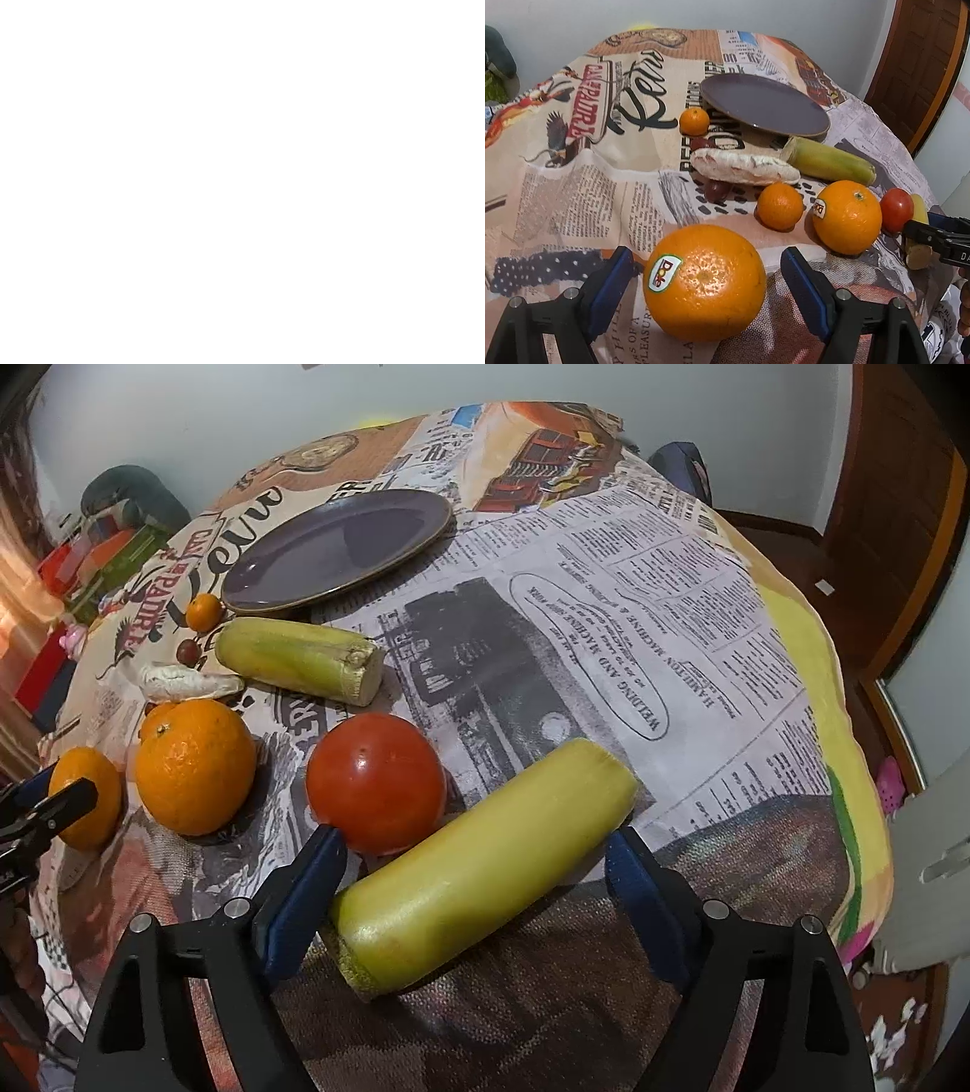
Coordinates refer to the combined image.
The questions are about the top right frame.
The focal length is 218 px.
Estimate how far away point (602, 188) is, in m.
0.16
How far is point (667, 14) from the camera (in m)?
0.95
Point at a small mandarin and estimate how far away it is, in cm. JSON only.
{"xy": [779, 205], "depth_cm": 15.5}
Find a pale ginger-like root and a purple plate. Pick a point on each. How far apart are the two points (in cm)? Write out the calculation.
Pale ginger-like root: at (744, 166), depth: about 16.3 cm
Purple plate: at (763, 103), depth: about 29.9 cm
Gap across the image: about 12.3 cm
Depth gap = 29.9 - 16.3 = 13.6 cm
Total distance = sqrt(gap across the image^2 + depth gap^2) = sqrt(12.3^2 + 13.6^2) = 18.3 cm
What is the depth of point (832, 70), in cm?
148.9
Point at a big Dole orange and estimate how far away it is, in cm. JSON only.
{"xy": [704, 283], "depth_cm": 8.9}
